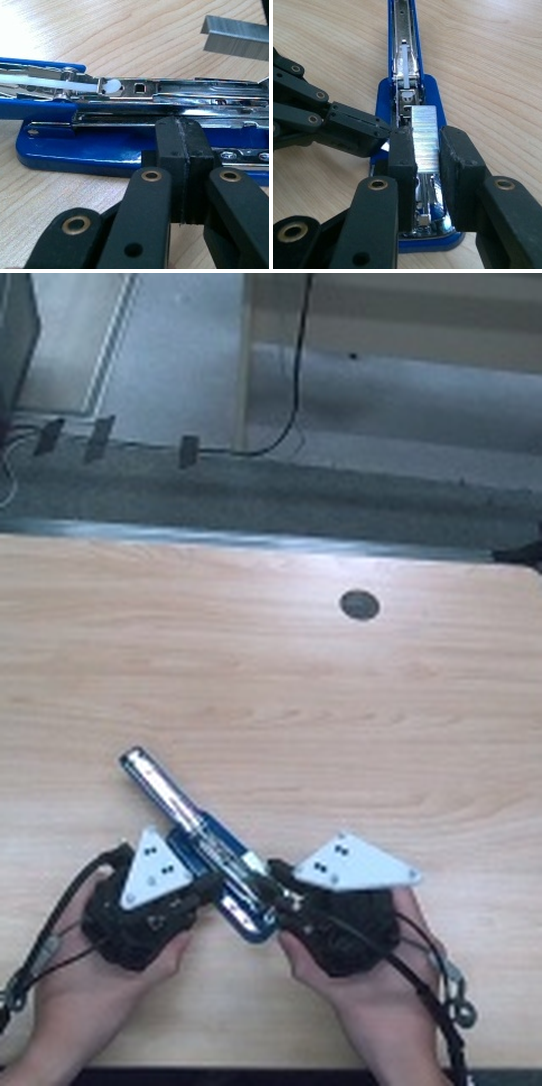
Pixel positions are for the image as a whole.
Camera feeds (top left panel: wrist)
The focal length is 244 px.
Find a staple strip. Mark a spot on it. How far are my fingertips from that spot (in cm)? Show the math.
Where the fingertips would meet: pixel (172, 150), depth ~ 11.4 cm
Staple strip: pixel (238, 36), depth ~ 8.6 cm
Ahead = object depth - fingertip depth = 8.6 - 11.4 = -2.8 cm
Right of the fingertips ~ 2.1 cm
Down from the fingertips ~ -4.2 cm
Distance = sqrt(ahead**2 + right**2 + down**2) = sqrt((-2.8)**2 + 2.1**2 + (-4.2)**2) = 5.5 cm
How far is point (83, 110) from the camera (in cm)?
10.3
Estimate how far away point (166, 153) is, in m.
0.06
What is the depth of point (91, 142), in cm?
11.2
